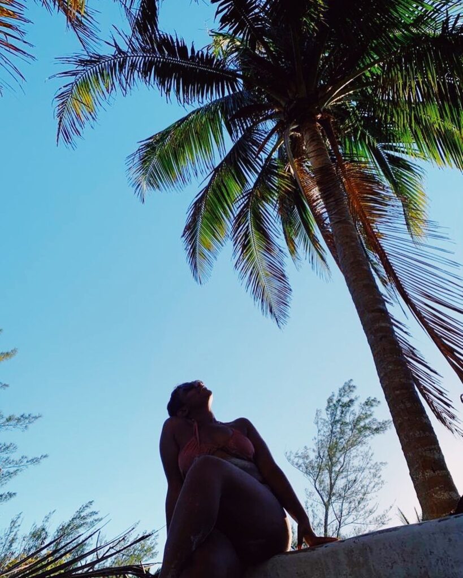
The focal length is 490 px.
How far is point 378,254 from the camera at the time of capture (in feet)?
18.0

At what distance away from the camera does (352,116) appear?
709 centimetres

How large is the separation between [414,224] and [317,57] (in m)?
2.73

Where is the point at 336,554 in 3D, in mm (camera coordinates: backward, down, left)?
(-1737, 937, -368)

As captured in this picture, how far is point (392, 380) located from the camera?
3.95 meters

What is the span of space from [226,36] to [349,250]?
532 cm

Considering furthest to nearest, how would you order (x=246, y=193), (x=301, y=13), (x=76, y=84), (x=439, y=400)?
(x=246, y=193), (x=76, y=84), (x=301, y=13), (x=439, y=400)

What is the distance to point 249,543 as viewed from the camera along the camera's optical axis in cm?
189

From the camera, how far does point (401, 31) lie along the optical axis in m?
5.40

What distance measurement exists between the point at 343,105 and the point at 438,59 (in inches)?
89.9

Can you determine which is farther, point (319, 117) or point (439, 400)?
point (319, 117)

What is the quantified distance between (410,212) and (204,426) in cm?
594

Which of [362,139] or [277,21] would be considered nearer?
[277,21]

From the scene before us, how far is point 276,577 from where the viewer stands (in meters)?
1.86

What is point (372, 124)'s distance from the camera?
7.37 meters

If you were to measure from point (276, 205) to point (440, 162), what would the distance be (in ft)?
10.1

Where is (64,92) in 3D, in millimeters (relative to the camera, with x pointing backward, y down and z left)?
(-6805, -2710, 2300)

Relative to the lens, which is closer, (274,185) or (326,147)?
(326,147)

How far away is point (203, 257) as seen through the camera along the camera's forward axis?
8.51 meters

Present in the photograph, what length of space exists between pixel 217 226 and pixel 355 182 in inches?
100

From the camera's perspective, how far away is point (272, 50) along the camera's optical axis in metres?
6.50

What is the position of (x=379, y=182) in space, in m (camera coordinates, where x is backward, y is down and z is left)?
(-6.45, -1.39, -1.94)

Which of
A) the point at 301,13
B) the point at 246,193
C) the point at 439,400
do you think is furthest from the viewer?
the point at 246,193
